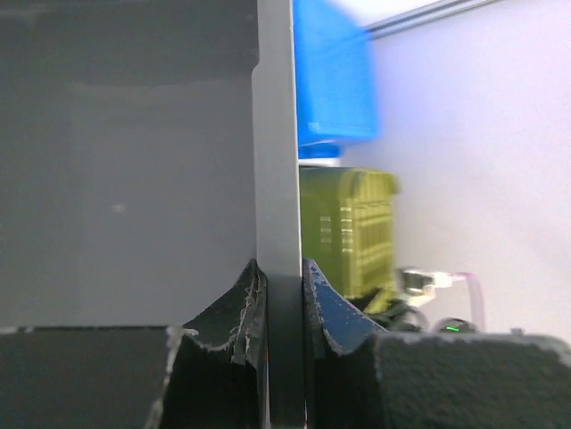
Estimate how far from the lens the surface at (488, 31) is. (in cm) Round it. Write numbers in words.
seventy-two centimetres

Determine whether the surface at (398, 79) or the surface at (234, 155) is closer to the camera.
the surface at (234, 155)

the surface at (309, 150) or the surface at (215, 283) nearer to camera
the surface at (215, 283)

